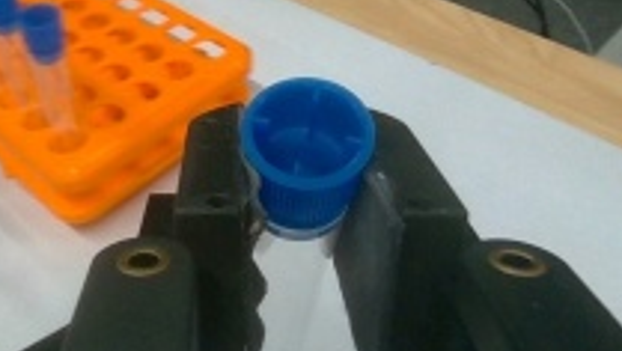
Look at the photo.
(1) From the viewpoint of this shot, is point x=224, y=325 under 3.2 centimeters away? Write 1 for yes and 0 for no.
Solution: 0
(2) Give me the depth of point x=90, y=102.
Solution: Roughly 29.7 centimeters.
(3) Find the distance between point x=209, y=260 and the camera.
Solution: Somewhere near 7.6 centimeters.
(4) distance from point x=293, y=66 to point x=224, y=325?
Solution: It comes to 32.6 centimeters.
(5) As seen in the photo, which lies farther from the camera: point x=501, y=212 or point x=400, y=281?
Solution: That would be point x=501, y=212.
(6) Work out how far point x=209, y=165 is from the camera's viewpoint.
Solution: It's 8.4 centimeters away.
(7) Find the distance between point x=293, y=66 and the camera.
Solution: Looks like 39.5 centimeters.
